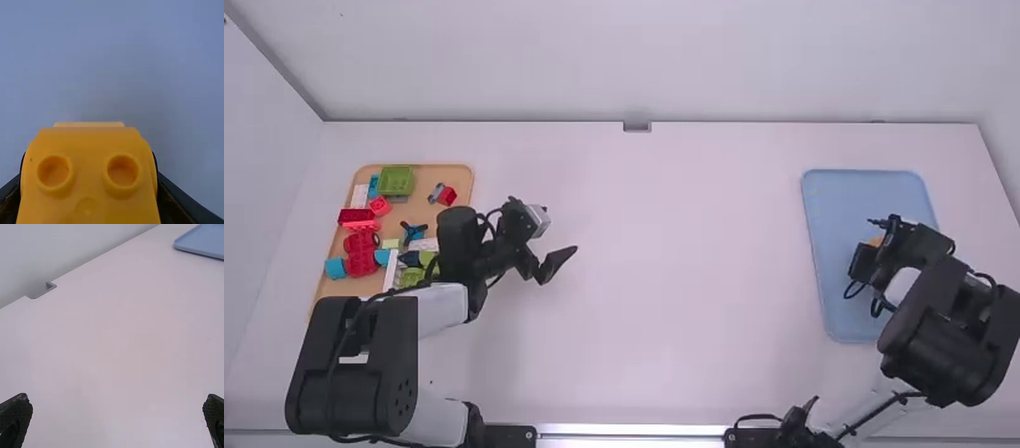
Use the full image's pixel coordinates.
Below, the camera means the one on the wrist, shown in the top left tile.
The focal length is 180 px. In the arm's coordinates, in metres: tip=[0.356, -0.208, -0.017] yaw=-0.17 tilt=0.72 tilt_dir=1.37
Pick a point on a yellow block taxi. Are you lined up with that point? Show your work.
Yellow block taxi: at (86, 205)
Going straight down, the gripper lands at: (90, 181)
Gap right in the image ~ -0.002 m
Gap up in the image ~ -0.004 m
Image right, in the arm's axes = (cos(yaw), sin(yaw)) = (cos(-0.17), sin(-0.17)) = (0.986, -0.169)
Image up, in the arm's axes = (-sin(yaw), cos(yaw)) = (0.169, 0.986)
Move = gap right * image right + gap up * image up = -0.002 * (0.986, -0.169) + (-0.004) * (0.169, 0.986) = (-0.003, -0.004) m
New position = tip + move = (0.356, -0.208) + (-0.003, -0.004) = (0.353, -0.212) m
Distance to move = sqrt((-0.003)**2 + (-0.004)**2) = 0.005 m
Lined up (within 0.02 m)? 0.005 < 0.02, so yes
